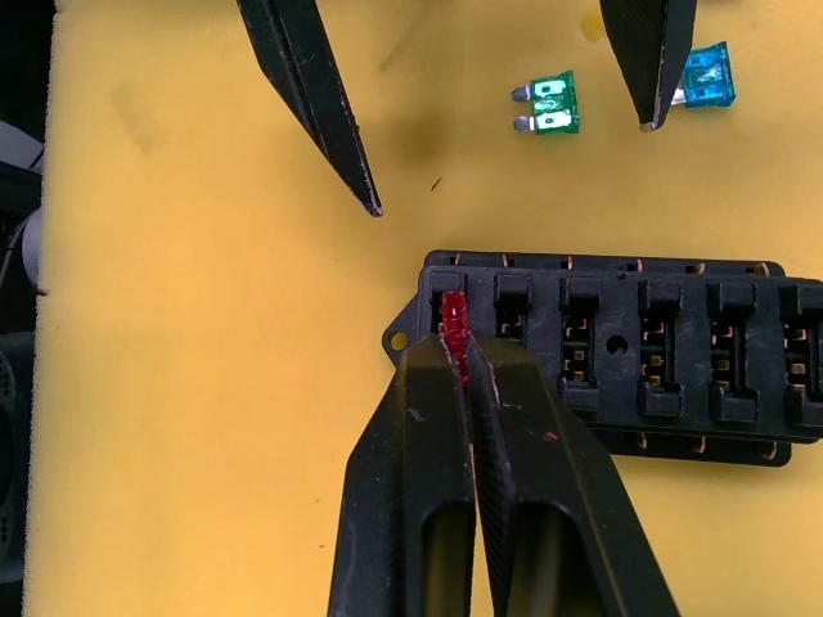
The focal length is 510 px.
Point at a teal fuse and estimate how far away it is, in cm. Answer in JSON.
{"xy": [707, 76], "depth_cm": 14.3}
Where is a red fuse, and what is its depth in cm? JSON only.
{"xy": [453, 337], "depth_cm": 10.2}
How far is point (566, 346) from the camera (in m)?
0.118
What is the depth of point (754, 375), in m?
0.112
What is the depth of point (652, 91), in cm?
11.5
